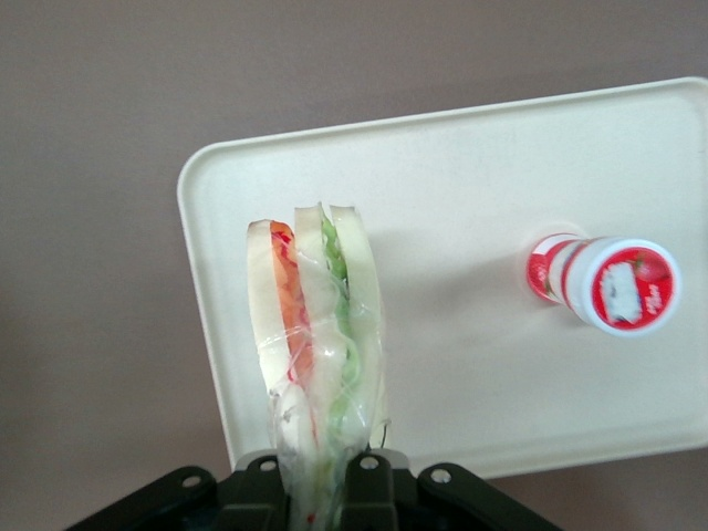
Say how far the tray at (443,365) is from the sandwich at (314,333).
185 mm
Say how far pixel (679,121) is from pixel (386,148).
200 mm
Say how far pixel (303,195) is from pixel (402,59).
111 mm
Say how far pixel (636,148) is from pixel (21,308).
442 mm
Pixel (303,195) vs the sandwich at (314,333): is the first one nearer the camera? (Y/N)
N
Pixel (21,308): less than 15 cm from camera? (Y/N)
N
